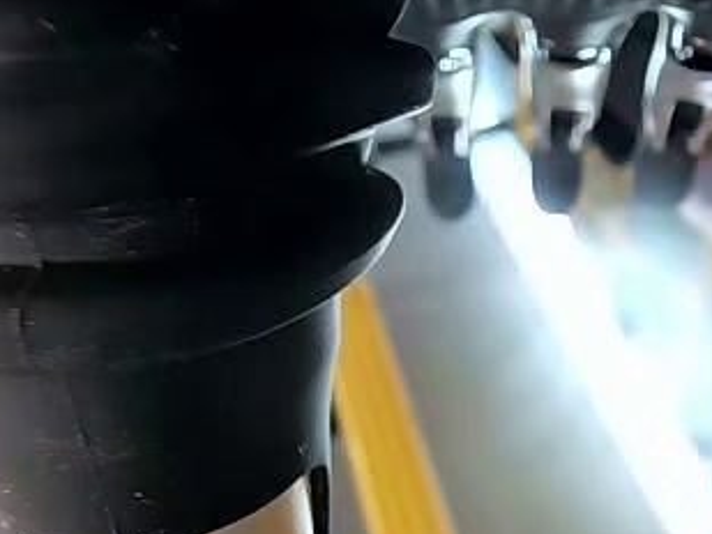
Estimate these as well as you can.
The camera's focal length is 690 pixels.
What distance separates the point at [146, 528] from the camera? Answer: approximately 3.0 in
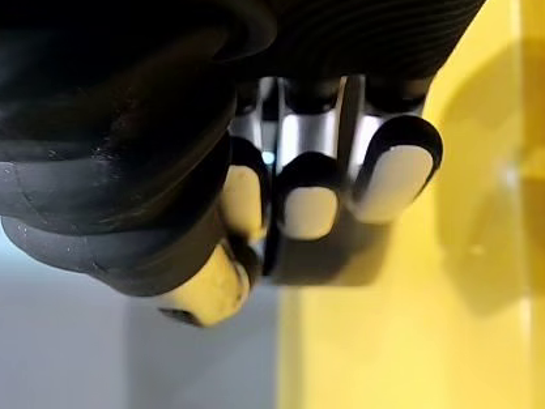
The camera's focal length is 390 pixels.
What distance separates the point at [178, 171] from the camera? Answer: approximately 2.6 in
